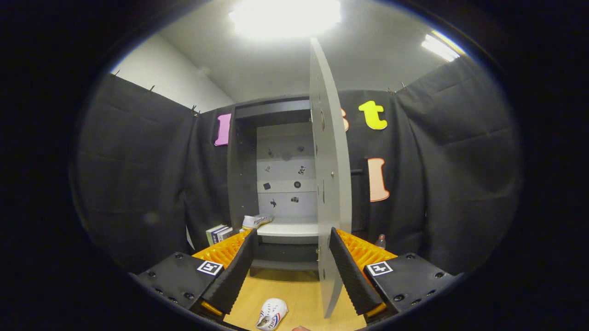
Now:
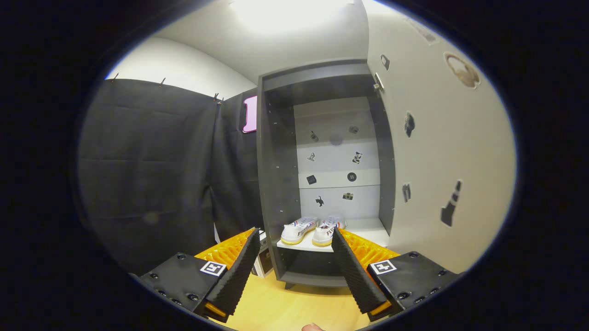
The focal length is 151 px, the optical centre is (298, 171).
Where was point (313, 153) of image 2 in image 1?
[269, 166]
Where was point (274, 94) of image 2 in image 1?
[243, 119]
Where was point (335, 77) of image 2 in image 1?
[287, 111]
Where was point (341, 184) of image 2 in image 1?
[289, 190]
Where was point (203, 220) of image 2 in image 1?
[176, 219]
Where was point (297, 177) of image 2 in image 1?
[256, 184]
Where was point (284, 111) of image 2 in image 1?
[249, 132]
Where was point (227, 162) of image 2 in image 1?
[199, 170]
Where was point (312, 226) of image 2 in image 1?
[266, 220]
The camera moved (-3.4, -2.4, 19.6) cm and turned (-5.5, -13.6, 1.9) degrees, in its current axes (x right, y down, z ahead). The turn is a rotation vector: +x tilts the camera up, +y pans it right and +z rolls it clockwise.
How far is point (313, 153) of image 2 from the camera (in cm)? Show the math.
In image 1: (269, 166)
Lens distortion: small
Corrected for the turn = (269, 166) rotated by (5.5, 13.6, -1.9) degrees = (305, 152)
Shift in x = 305 - 313 = -8 px, too small to triangulate
Depth by eye ≈ 63.5 cm
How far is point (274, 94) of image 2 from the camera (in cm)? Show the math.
In image 1: (243, 119)
Lens distortion: too large to triangulate
Depth by eye ≈ 45.5 cm
